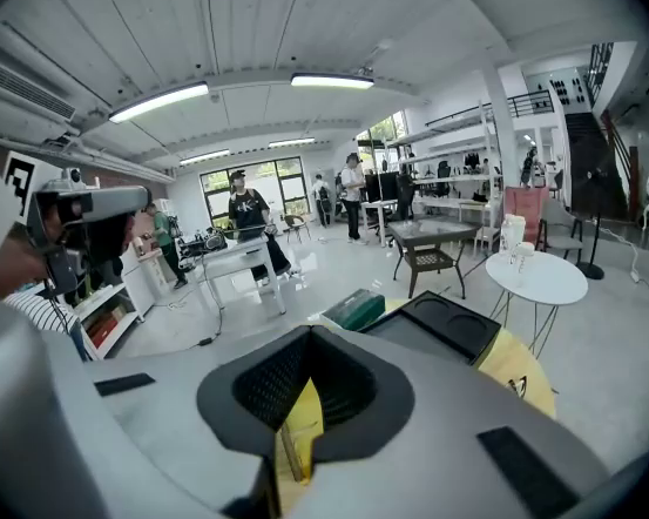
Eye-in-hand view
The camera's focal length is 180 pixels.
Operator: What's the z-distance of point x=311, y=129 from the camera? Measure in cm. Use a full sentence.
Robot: The camera is separated from point x=311, y=129 by 375.4 cm.
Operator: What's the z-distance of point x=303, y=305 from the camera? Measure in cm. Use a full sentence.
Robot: The camera is separated from point x=303, y=305 by 194.2 cm.
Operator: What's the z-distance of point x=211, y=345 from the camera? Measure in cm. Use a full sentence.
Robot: The camera is separated from point x=211, y=345 by 143.8 cm.
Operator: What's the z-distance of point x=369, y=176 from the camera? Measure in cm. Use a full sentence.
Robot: The camera is separated from point x=369, y=176 by 269.7 cm.
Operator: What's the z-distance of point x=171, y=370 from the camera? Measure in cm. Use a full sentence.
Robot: The camera is separated from point x=171, y=370 by 109.2 cm.
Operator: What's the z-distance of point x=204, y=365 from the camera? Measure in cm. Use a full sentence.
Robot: The camera is separated from point x=204, y=365 by 119.2 cm.
